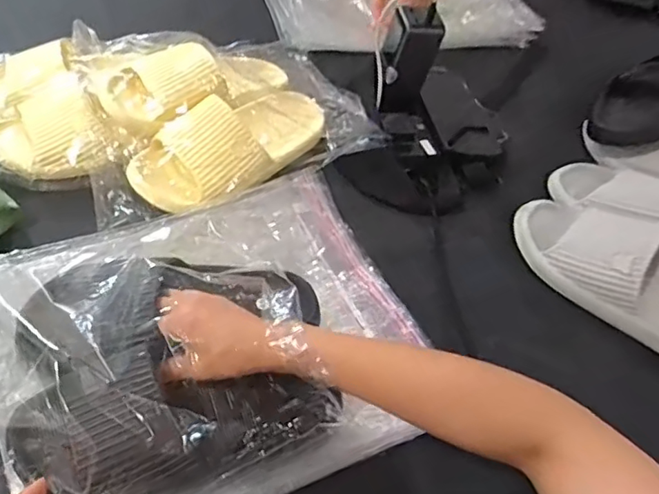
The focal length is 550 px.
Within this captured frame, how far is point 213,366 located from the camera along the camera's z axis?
393 millimetres

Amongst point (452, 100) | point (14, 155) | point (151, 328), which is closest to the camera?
point (151, 328)

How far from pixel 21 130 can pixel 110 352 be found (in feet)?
1.173

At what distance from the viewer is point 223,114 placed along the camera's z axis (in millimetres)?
602

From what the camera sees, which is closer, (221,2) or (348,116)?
(348,116)

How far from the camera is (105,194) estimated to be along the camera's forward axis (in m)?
0.554

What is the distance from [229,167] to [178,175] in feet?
0.185

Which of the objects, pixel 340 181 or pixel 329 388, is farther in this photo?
pixel 340 181

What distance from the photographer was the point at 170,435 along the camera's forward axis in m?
0.365

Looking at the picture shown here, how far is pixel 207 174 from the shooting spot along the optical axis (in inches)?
23.40

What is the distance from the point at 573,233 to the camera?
0.667 m

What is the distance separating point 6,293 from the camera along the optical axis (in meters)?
0.428

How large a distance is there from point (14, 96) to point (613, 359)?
28.70 inches

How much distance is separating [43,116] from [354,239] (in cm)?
37.9

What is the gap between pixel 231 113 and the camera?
0.602 meters

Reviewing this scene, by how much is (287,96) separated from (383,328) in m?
0.311

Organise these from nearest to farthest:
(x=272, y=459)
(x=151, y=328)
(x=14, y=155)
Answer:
(x=151, y=328) < (x=272, y=459) < (x=14, y=155)

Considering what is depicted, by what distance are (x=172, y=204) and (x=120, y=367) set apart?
26.2cm

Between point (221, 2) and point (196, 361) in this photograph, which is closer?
point (196, 361)

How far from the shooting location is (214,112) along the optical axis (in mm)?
603

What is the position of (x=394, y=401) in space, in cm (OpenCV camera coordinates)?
(4.5, 11.7, 41.9)

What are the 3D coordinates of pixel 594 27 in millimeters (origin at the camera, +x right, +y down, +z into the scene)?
(486, -413, 1247)

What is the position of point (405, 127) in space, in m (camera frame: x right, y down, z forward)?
(0.083, -0.144, 0.731)
